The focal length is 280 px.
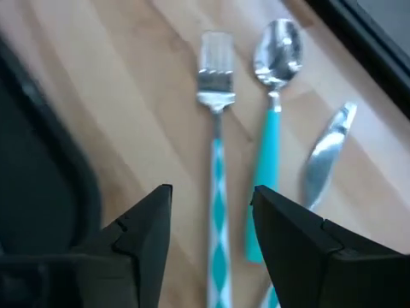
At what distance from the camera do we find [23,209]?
0.18 m

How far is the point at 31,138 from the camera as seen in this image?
0.650 ft

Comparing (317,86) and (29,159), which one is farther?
(317,86)

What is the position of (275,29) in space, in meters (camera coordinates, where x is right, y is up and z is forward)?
(0.060, 0.106, 0.240)

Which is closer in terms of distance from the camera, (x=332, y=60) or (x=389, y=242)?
(x=389, y=242)

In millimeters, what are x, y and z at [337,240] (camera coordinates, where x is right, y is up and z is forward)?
(30, -20, 65)

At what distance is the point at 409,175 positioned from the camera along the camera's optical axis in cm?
23.3

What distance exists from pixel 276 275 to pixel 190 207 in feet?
0.40

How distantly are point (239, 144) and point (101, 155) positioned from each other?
10.5 centimetres

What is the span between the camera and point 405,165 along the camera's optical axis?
0.23 m

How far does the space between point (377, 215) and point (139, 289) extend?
0.696 feet

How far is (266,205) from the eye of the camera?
9.0 centimetres

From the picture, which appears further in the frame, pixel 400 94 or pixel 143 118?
pixel 400 94

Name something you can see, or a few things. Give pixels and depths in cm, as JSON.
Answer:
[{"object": "spoon", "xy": [274, 102], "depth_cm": 23.1}, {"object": "fork", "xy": [217, 146], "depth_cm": 20.9}, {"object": "knife", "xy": [326, 158], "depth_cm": 22.4}]

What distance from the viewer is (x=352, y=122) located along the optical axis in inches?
9.52

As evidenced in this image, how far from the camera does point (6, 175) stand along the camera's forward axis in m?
0.19

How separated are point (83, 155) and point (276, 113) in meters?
0.15

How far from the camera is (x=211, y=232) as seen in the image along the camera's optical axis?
188mm
